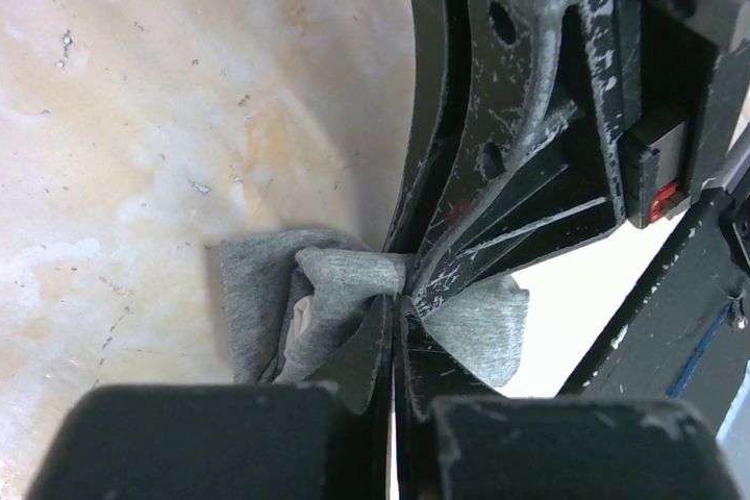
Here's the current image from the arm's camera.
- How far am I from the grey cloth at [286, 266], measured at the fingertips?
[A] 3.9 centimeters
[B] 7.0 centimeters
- [A]
